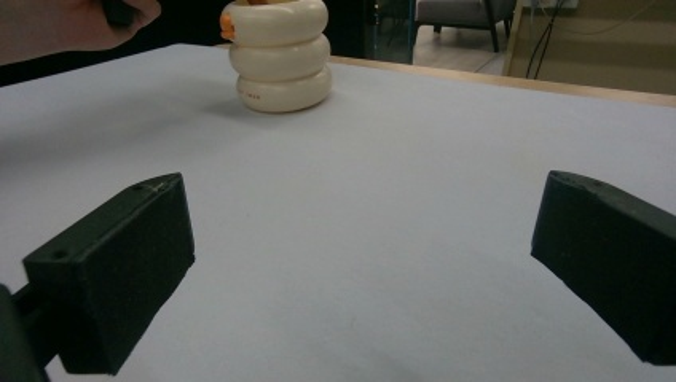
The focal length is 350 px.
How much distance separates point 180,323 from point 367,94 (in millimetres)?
304

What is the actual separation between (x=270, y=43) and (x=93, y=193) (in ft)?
0.620

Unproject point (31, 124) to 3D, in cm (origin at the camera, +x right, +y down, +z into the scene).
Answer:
(-33.0, -7.1, 37.0)

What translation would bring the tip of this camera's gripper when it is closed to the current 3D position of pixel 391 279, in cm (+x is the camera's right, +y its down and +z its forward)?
(1.8, 3.7, 5.9)

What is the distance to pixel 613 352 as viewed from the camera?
0.439ft

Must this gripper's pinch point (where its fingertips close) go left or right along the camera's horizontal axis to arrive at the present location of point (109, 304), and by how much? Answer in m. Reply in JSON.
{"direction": "left", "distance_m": 0.048}

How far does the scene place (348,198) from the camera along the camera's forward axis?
0.751ft

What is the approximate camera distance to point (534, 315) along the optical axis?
0.149 meters

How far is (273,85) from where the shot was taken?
1.096 ft

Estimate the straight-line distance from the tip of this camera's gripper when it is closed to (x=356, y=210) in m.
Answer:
0.106

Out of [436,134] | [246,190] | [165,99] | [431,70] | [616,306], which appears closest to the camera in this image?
[616,306]

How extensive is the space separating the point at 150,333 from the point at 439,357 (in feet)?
0.412

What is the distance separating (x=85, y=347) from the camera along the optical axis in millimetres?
57

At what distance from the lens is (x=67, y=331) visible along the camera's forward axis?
0.056m

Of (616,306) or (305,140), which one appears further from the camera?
(305,140)

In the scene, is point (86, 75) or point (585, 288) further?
point (86, 75)

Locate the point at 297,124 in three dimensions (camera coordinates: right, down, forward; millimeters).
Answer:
(-38, -63, 331)

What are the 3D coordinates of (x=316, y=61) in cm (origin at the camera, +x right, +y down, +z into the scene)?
(-2.0, -12.5, 33.3)

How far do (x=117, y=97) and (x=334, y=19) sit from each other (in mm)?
1244

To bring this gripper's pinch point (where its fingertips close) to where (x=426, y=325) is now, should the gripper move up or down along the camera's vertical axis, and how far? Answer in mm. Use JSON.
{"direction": "down", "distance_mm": 52}

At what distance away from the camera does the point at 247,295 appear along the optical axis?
0.554ft

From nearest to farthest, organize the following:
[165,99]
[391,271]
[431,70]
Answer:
[391,271] < [165,99] < [431,70]

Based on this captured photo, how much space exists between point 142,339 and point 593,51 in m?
1.567

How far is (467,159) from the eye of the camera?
25.9 centimetres

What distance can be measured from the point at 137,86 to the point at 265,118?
0.781 ft

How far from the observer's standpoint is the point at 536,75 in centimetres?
137.4

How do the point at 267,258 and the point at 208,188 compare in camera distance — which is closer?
the point at 267,258
